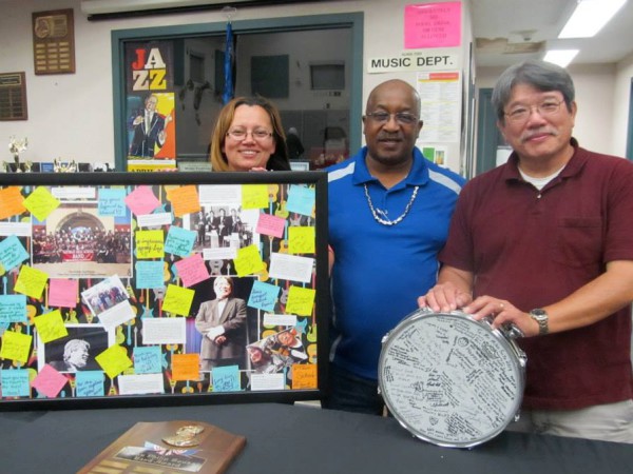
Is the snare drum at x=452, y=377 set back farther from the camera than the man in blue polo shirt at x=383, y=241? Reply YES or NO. NO.
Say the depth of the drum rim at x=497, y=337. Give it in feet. Approx. 5.8 feet.
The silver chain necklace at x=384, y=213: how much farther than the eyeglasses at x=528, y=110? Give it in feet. Approx. 1.1 feet.
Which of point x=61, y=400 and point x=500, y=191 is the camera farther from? Point x=500, y=191.
